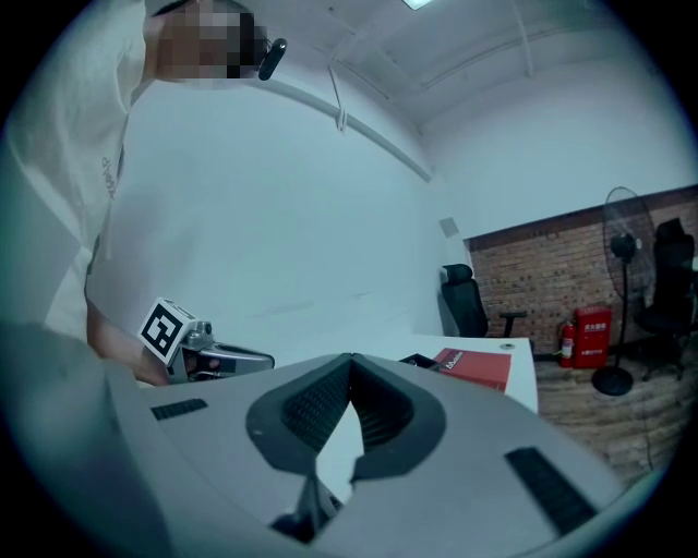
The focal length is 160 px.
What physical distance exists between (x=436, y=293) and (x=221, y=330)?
52.73 inches

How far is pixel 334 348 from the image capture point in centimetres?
57.4

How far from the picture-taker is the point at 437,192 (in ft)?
4.996

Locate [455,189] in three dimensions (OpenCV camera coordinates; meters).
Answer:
(1.156, -0.977, 1.509)

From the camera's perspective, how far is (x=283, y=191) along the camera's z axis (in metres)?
0.539

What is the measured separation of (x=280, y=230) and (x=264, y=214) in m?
0.077

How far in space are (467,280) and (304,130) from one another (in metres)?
1.589

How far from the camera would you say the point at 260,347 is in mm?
421

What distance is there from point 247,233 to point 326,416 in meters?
0.523

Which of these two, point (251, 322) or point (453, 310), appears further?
point (453, 310)

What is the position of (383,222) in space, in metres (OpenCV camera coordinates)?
(0.186, -0.309, 0.894)

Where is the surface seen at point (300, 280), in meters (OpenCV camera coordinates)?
(-0.167, 0.011, 0.538)

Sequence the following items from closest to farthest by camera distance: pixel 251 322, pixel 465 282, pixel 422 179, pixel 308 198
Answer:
pixel 251 322 < pixel 308 198 < pixel 465 282 < pixel 422 179

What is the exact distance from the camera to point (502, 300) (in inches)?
52.52

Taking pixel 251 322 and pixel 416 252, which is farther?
pixel 416 252

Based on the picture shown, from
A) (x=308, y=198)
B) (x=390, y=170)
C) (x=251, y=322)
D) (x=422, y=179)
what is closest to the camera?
(x=251, y=322)

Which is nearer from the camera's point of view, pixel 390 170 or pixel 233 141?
pixel 233 141

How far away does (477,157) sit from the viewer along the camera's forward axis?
4.123ft

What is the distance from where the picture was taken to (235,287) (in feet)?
1.335

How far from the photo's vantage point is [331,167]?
2.322 ft

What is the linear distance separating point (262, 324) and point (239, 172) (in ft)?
1.666

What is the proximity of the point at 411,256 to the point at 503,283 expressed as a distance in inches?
47.75

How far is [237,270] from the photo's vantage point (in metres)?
0.416
